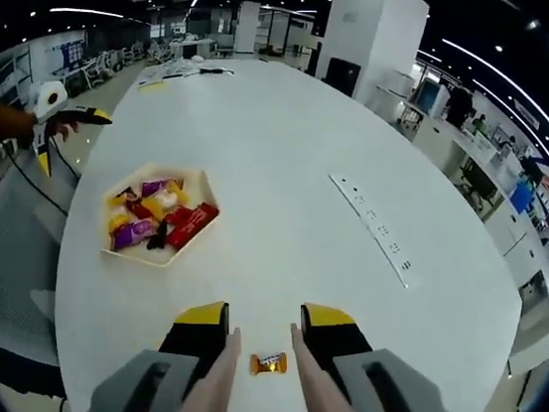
Input: Now determine: the oval white table located at 279,172 or the small orange wrapped candy located at 269,363, which is farther from the camera?
Output: the oval white table
Input: The point at 425,236: less than 90 cm from camera? True or false?
Output: true
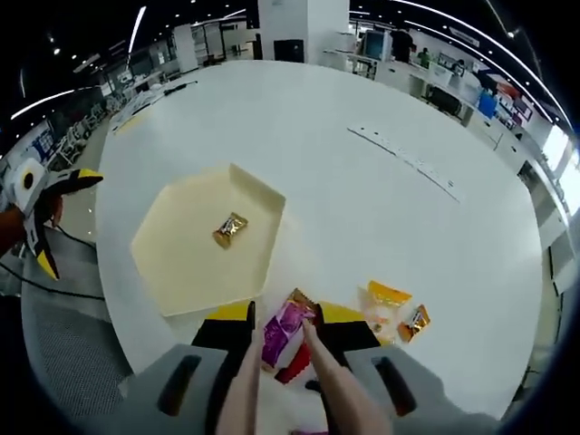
Input: Now determine: the orange packet located at 385,304 or the point at 364,233, which is farther from the camera?
Output: the point at 364,233
Input: The desk located at 362,181: less than 17 cm from camera? True or false?
Output: false
